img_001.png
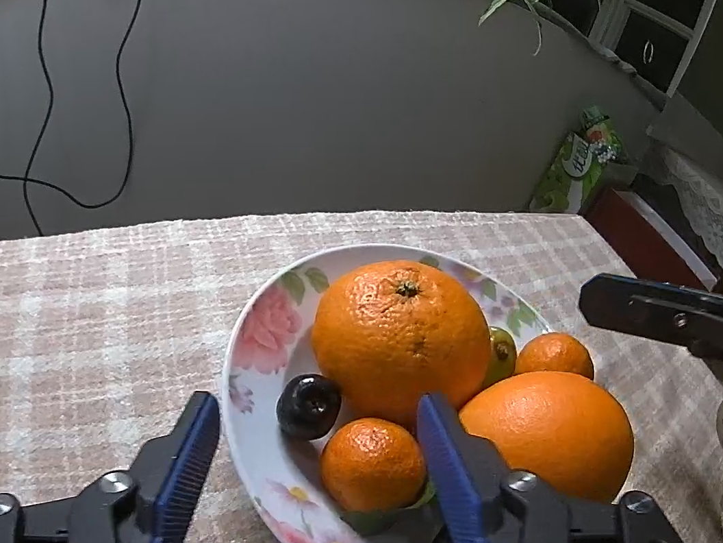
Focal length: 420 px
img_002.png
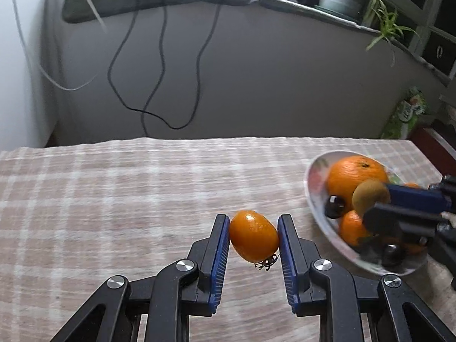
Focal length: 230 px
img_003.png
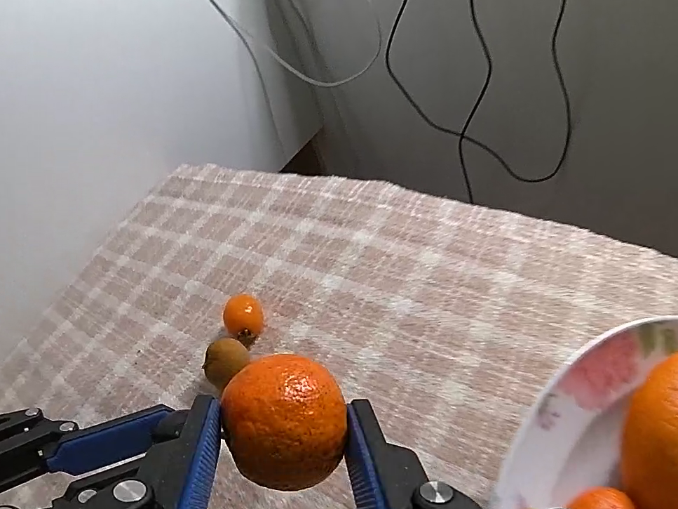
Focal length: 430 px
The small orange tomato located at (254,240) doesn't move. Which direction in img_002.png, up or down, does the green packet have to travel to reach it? Down.
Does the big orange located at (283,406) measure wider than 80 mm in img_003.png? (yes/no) No.
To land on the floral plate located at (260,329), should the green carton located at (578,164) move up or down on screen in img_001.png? Down.
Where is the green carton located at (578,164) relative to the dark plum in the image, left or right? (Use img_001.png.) Right.
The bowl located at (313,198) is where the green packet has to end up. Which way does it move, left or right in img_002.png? Left.
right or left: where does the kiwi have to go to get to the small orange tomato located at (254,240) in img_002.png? Left.
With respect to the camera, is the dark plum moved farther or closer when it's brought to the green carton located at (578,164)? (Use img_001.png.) Farther.
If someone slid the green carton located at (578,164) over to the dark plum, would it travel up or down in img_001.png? Down.
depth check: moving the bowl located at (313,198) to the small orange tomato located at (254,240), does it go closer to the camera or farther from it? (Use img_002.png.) Closer.
